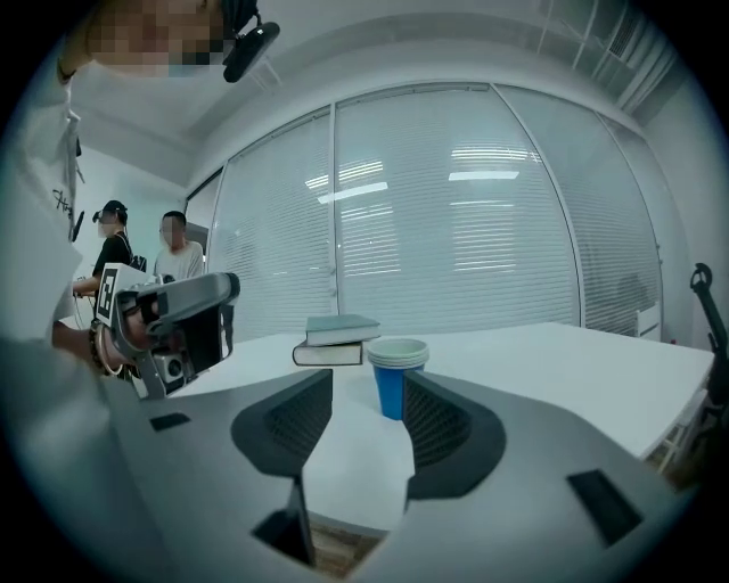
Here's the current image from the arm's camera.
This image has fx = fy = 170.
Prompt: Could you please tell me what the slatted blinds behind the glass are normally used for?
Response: Privacy and blocking light

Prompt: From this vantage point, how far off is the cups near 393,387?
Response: ~17.9 centimetres

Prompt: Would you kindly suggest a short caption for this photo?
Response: Gripper facing a white table indoors

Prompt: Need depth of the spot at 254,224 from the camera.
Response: ~93.9 centimetres

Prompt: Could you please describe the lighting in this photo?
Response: Cool, fairly dim indoor lighting

